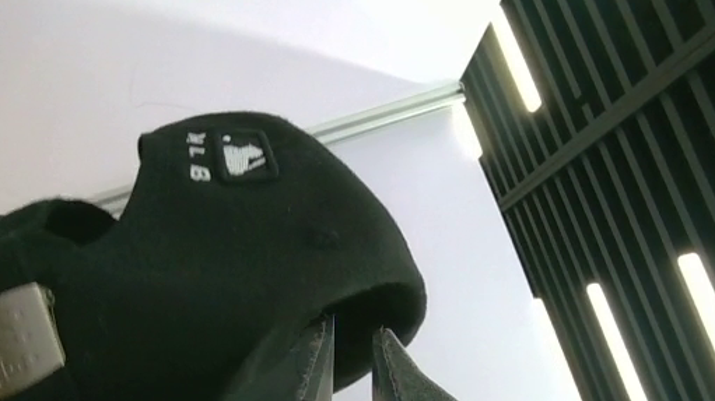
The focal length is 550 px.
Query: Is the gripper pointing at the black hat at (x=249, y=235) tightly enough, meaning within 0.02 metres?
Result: nope
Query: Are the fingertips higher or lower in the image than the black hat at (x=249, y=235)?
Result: The fingertips are lower in the image.
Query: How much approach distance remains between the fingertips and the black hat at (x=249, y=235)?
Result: Around 0.024 metres to go.
